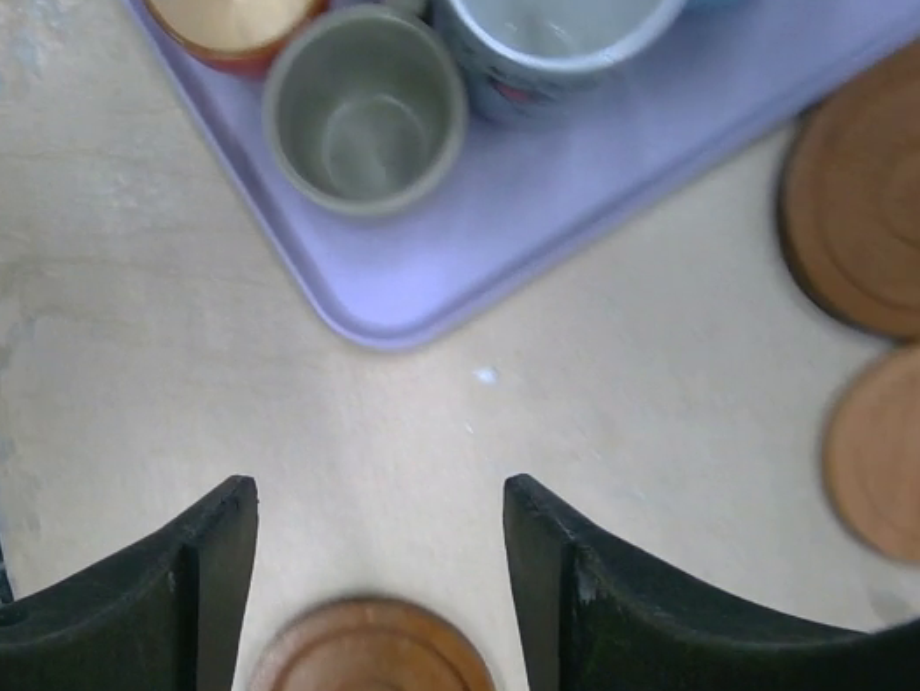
<question>If the gripper's fingertips can travel only 460 mm, is the grooved wooden coaster at (882, 430) within reach? Yes or no?</question>
<answer>Yes.</answer>
<question>To bring the grooved wooden coaster at (882, 430) over to the grey-green cup, does the robot need to move it down or up in the image?</question>
<answer>Up.</answer>
<question>In the picture, would the grey-green cup be moved right or left to get to the grooved wooden coaster at (882, 430)?</question>
<answer>Right.</answer>
<question>Does 100 mm of forward motion undershoot the grey-green cup, in terms of where the gripper's fingertips end up? Yes or no?</question>
<answer>Yes.</answer>
